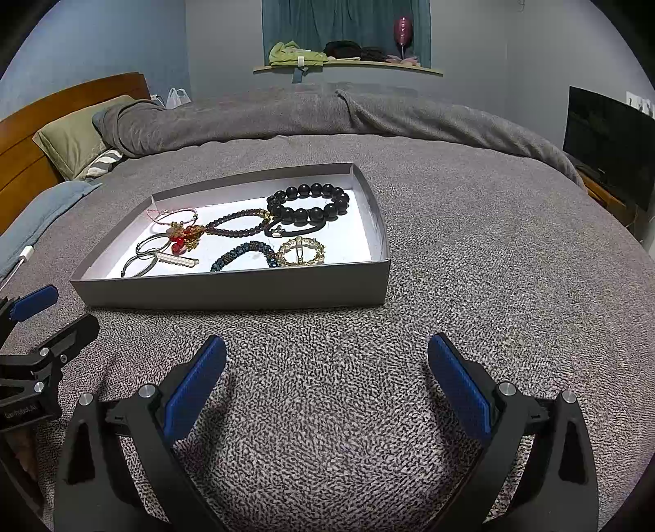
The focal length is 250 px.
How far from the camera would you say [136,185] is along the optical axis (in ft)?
1.498

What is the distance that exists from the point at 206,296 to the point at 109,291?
0.333 ft

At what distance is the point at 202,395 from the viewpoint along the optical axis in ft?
0.265

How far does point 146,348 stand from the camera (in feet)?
0.454

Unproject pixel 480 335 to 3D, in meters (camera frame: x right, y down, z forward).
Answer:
(0.095, 0.041, 0.128)

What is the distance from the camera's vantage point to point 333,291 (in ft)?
0.494

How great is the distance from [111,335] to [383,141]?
59.3 cm

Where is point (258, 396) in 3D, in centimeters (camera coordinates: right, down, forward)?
(-3.4, 6.5, 11.5)

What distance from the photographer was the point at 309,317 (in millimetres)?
154

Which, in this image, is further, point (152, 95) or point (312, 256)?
point (152, 95)

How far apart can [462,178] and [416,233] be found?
210 mm

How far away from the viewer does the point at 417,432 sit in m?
0.091

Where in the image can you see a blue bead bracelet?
(246, 256)

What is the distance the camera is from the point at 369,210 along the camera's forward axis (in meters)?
0.217

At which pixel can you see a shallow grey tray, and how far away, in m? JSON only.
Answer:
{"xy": [229, 291], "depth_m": 0.150}

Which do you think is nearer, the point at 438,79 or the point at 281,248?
the point at 281,248

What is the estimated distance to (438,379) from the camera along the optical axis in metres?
0.095

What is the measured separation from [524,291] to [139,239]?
1.356 feet

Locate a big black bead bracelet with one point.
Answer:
(309,204)

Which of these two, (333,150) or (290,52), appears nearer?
(333,150)
